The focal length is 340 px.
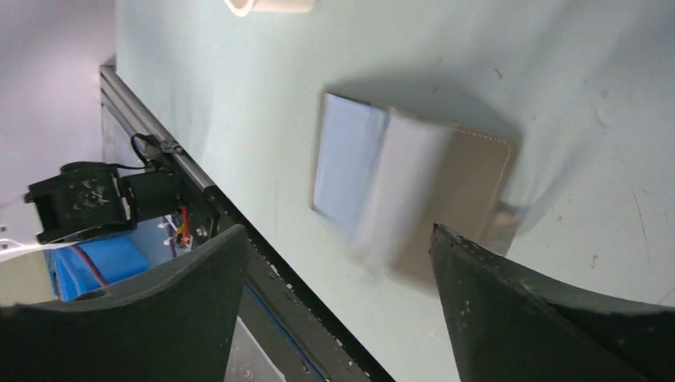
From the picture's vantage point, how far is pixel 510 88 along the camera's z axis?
0.184 metres

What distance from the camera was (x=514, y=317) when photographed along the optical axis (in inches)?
3.09

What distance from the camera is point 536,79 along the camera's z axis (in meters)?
0.175

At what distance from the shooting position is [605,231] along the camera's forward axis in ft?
0.556

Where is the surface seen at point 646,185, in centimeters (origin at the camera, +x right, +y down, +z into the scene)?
(14.1, -0.3, 15.6)

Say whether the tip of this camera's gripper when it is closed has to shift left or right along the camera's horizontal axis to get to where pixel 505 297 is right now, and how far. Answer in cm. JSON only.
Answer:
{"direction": "right", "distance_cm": 4.1}

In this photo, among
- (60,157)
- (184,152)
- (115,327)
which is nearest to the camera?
(115,327)

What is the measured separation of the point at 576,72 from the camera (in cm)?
16.3

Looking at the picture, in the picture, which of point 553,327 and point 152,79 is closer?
point 553,327

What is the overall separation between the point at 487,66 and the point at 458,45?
0.022 metres

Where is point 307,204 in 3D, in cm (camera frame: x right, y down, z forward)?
(-3.0, 1.1, 31.5)

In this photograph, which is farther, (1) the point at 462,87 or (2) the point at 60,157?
(2) the point at 60,157

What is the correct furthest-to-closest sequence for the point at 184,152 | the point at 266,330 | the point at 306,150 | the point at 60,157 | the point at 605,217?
the point at 60,157, the point at 184,152, the point at 266,330, the point at 306,150, the point at 605,217

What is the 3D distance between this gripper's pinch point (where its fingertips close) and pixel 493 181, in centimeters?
10.4

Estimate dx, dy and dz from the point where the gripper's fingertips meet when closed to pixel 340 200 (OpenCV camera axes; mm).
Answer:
(1, -10, 128)

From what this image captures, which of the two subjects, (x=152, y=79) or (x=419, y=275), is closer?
(x=419, y=275)

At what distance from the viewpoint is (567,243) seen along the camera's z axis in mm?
182

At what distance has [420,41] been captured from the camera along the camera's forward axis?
0.211 m

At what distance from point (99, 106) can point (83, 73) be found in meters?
0.071

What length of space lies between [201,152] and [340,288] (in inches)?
9.83

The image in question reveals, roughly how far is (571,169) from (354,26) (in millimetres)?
165

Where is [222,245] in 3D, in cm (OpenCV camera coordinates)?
(-4.0, 1.8, 11.7)

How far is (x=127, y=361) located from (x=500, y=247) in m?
0.196

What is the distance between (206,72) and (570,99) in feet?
1.148

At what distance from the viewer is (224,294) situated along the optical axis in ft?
0.388

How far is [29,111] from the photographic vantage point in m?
0.573

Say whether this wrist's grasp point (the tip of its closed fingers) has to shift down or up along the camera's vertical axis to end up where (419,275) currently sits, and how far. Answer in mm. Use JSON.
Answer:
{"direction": "down", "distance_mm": 43}
